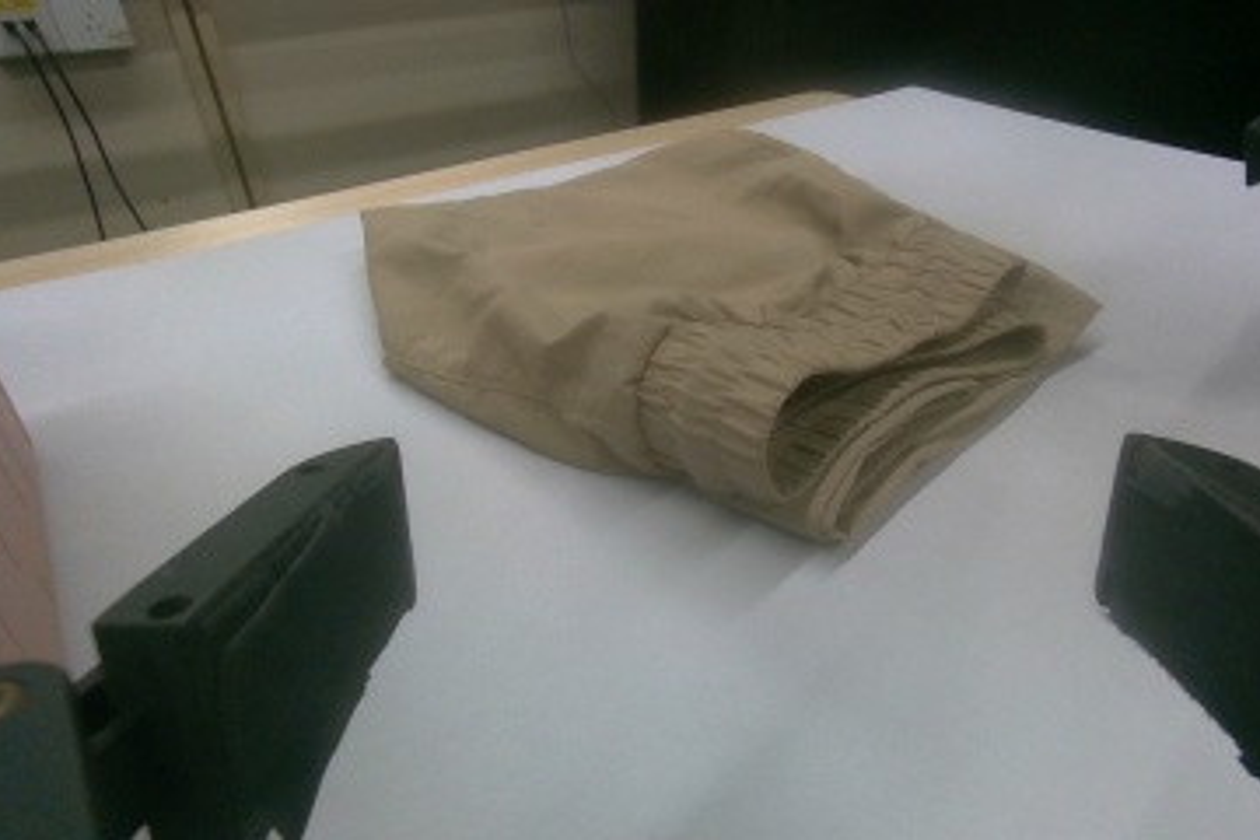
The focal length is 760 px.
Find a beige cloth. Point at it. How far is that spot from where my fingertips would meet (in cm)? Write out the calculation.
Where the fingertips would meet: at (744, 470), depth: about 11.4 cm
Beige cloth: at (698, 316), depth: about 24.0 cm
Forward = object depth - fingertip depth = 24.0 - 11.4 = 12.6 cm
Right of the fingertips: about -0.4 cm
Down from the fingertips: about -4.0 cm
Distance = sqrt(forward^2 + right^2 + down^2) = sqrt(12.6^2 + (-0.4)^2 + (-4.0)^2) = 13.2 cm
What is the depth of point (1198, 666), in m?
0.079
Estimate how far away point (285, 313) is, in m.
0.324
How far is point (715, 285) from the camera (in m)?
0.305
